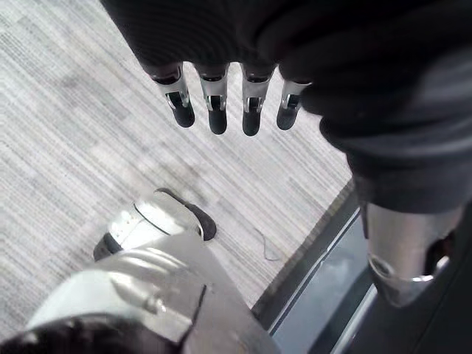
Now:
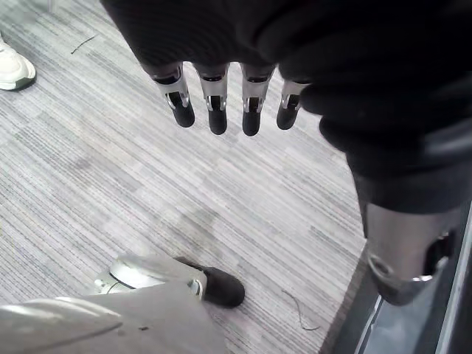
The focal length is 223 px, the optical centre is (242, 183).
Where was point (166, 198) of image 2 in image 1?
[154, 131]
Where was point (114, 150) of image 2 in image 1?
[102, 71]
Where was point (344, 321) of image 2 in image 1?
[300, 257]
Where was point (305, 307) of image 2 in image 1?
[271, 243]
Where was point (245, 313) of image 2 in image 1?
[219, 241]
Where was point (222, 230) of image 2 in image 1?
[207, 170]
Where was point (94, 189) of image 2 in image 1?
[80, 111]
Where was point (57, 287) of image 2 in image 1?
[47, 199]
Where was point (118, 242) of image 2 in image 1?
[106, 166]
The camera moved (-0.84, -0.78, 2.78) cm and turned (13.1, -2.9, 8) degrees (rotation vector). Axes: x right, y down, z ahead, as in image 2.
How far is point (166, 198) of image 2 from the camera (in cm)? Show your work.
In image 1: (154, 131)
Lens distortion: small
Without the rotation = (154, 131) rotated by (-13.1, 2.9, -8) degrees = (166, 195)
Disparity in y = 195 − 198 = -3 px, too small to triangulate
Depth ≈ 56.3 cm
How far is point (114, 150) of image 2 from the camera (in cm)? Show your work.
In image 1: (102, 71)
Lens distortion: small
Without the rotation = (102, 71) rotated by (-13.1, 2.9, -8) degrees = (117, 148)
Disparity in x = 117 − 114 = 3 px, too small to triangulate
Depth ≈ 58.4 cm
